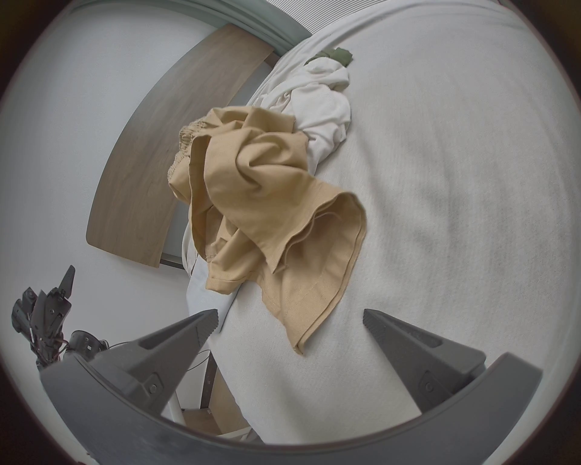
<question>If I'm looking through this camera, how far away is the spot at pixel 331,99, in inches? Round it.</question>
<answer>6</answer>
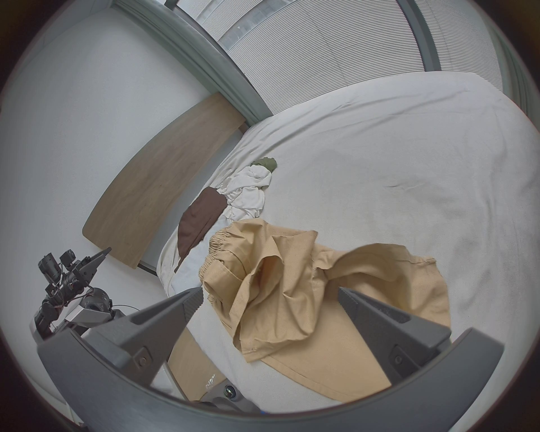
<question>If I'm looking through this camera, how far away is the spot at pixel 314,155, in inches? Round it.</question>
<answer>17</answer>
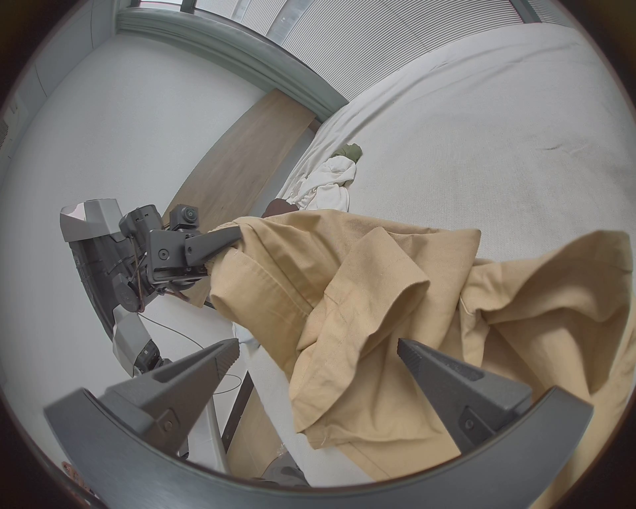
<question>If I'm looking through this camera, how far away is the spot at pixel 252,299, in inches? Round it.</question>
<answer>5</answer>
